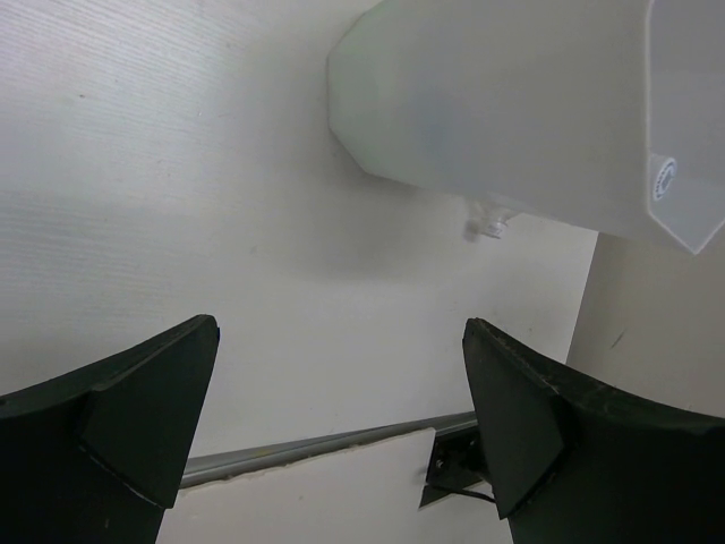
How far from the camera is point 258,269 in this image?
411mm

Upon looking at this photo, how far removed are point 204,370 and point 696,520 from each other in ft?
0.409

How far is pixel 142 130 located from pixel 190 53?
70 millimetres

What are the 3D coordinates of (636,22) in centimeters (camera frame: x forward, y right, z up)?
(17.5, 11.2, 10.1)

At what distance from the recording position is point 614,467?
0.063 m

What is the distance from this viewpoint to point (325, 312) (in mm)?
467

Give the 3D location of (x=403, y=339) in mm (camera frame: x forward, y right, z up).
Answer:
(547, 61, -77)

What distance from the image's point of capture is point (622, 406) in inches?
2.95

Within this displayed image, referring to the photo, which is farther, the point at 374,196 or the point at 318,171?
the point at 374,196

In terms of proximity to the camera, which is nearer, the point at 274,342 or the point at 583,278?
the point at 274,342

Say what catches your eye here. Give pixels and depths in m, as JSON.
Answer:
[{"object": "bin wall", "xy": [510, 102], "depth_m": 0.239}]

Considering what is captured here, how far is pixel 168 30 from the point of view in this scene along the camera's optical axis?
0.324 m

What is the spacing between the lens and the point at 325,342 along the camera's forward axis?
0.476 metres

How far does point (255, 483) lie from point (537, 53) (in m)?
0.447

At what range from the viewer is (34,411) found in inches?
2.71

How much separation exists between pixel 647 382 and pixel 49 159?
0.902 meters

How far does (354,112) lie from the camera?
0.377 metres

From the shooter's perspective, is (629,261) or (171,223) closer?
(171,223)
